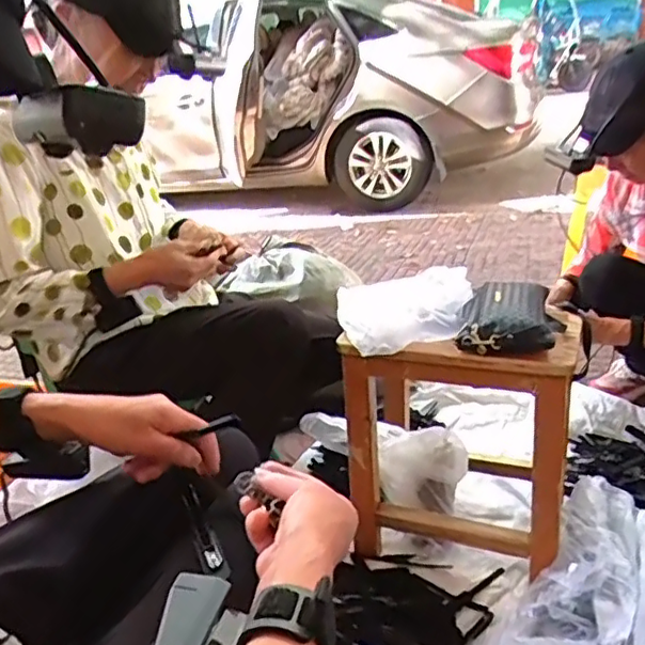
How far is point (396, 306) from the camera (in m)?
0.92
